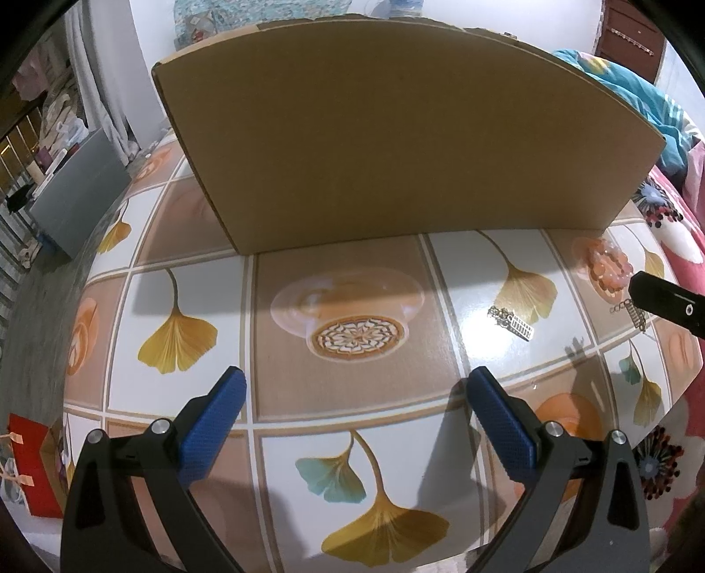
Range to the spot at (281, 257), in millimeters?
146
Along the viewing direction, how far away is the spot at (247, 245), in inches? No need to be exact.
5
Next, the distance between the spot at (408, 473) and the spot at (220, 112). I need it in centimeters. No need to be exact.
16
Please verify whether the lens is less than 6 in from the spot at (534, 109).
Yes
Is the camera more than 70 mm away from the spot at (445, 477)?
Yes
